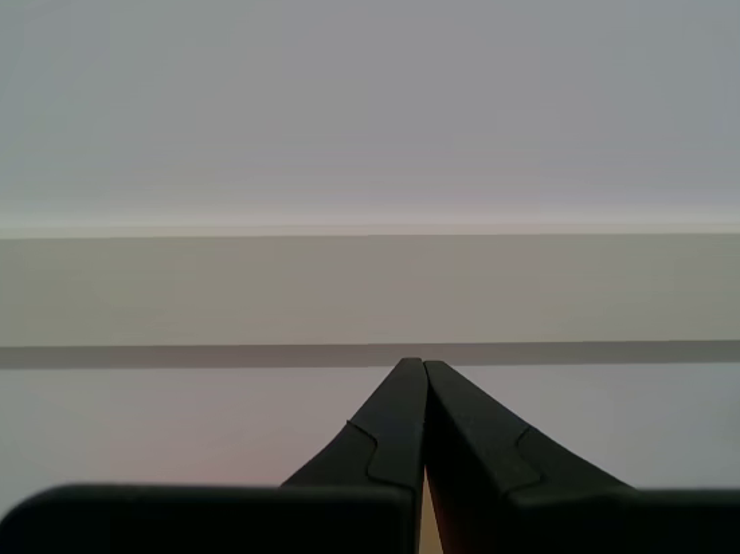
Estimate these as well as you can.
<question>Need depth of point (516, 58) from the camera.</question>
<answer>18.0 centimeters</answer>
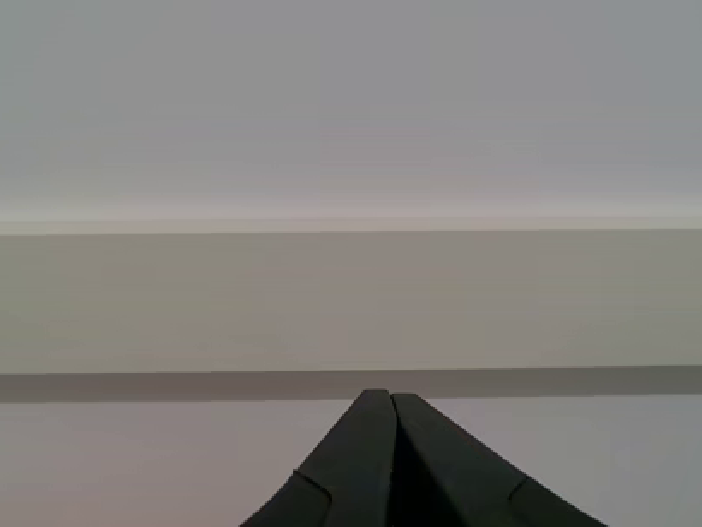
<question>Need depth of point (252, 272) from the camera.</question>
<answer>30.9 centimeters</answer>
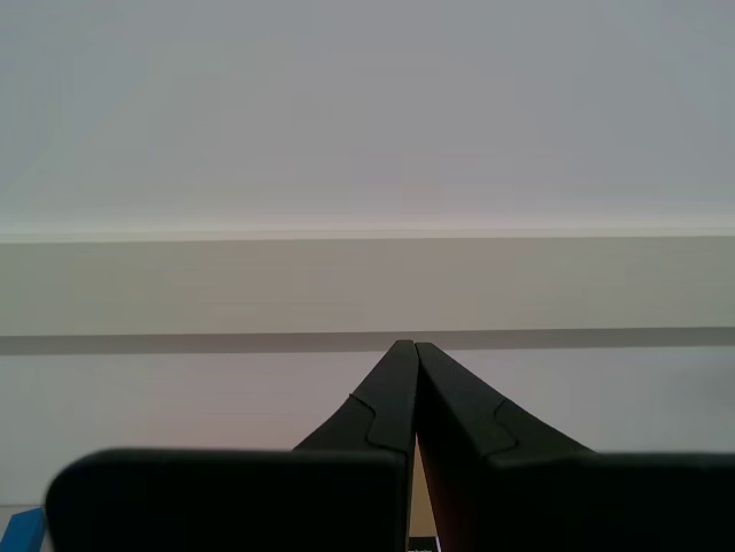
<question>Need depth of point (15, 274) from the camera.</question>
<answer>36.7 centimeters</answer>
